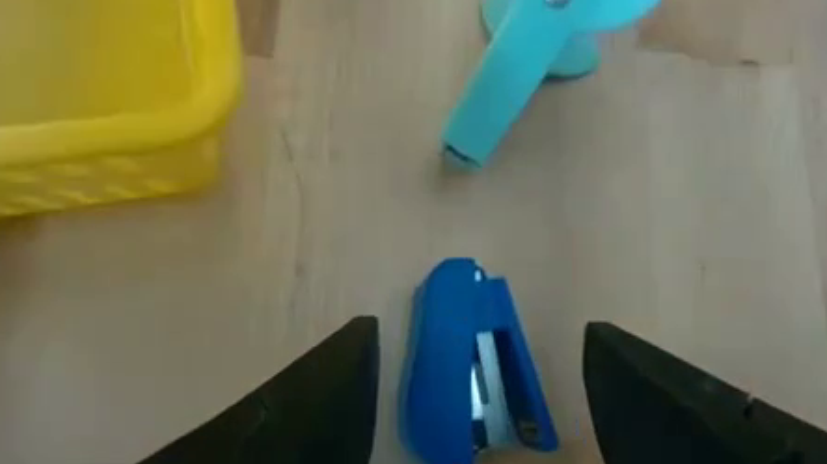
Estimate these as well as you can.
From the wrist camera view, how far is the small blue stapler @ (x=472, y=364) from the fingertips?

It's 0.005 m.

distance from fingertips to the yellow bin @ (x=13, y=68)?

The fingertips are 0.114 m from the yellow bin @ (x=13, y=68).

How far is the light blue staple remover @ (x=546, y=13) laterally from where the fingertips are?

I'd say 0.012 m right.

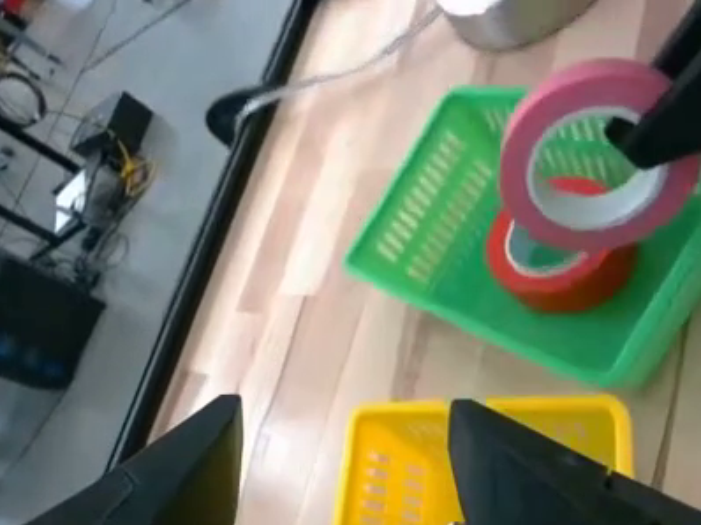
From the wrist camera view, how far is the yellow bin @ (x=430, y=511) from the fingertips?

It's 0.183 m.

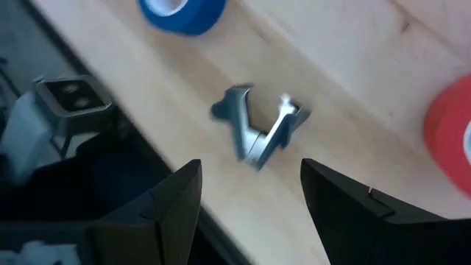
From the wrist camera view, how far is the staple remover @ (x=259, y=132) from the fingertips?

It's 0.041 m.

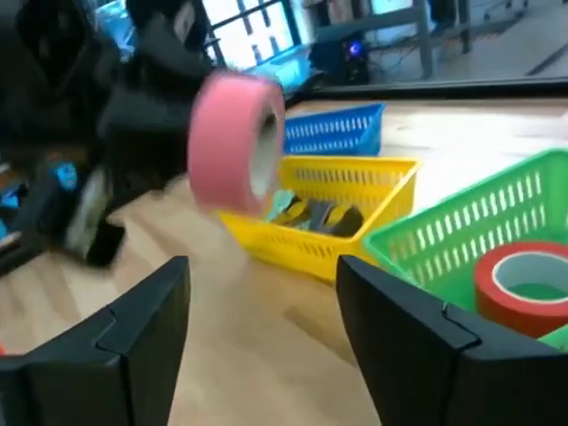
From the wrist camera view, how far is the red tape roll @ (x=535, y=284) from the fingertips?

It's 0.212 m.

